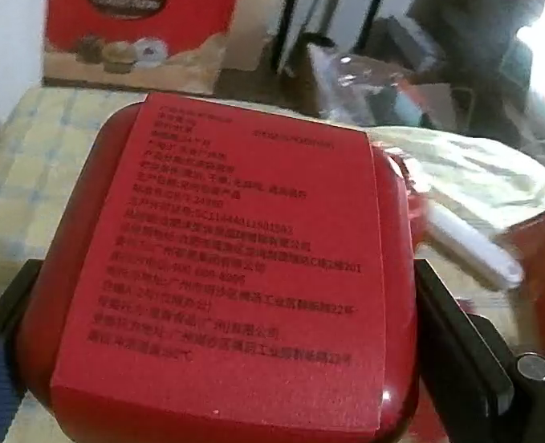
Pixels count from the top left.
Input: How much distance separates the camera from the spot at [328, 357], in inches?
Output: 3.3 in
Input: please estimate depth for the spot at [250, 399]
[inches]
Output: 3.0 in
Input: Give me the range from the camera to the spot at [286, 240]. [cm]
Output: 9.4 cm
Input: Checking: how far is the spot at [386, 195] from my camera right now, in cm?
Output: 10.6 cm
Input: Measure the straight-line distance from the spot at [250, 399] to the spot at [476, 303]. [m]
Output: 0.335 m
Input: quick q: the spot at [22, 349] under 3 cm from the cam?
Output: No
